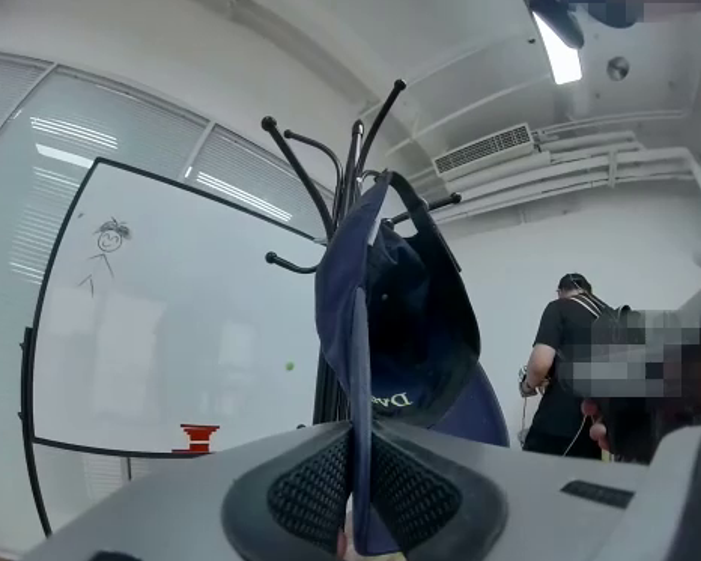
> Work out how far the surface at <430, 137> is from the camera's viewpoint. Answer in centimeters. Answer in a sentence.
The surface at <430, 137> is at a depth of 228.4 centimeters.
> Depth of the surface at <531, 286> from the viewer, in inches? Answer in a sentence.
From where the picture was taken, the surface at <531, 286> is about 74.0 inches away.
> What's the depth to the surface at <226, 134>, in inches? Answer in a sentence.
The camera sees the surface at <226, 134> at a depth of 48.6 inches.
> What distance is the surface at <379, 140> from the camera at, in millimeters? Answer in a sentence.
From the lens, the surface at <379, 140> is about 2369 millimeters away.
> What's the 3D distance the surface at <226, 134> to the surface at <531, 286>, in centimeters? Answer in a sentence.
The direct distance between the surface at <226, 134> and the surface at <531, 286> works out to 281.4 centimeters.
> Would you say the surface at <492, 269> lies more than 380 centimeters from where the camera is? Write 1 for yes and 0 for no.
0
